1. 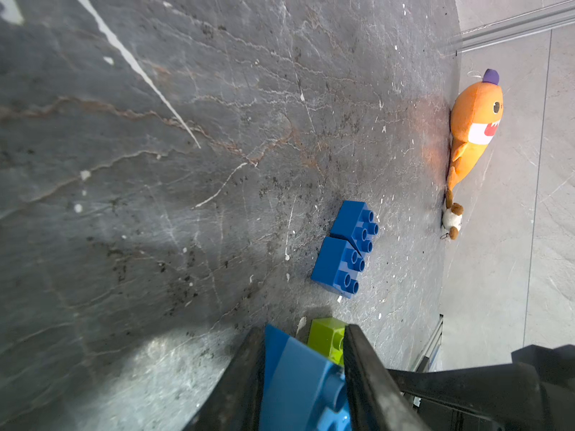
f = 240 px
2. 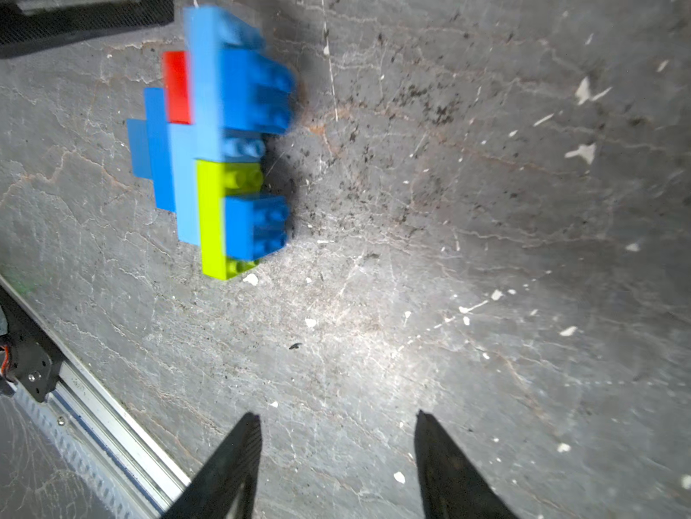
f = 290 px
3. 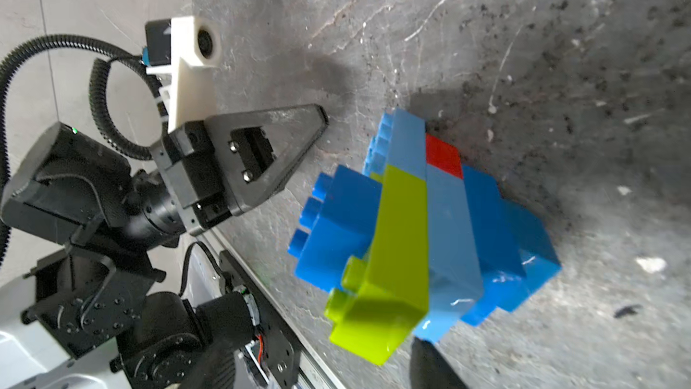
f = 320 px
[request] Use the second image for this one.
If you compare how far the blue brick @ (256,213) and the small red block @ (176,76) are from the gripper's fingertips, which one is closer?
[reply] The blue brick
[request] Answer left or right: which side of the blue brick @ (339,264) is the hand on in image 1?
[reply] Left
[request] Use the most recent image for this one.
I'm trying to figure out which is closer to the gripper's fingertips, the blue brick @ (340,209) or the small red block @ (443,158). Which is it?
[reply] The blue brick
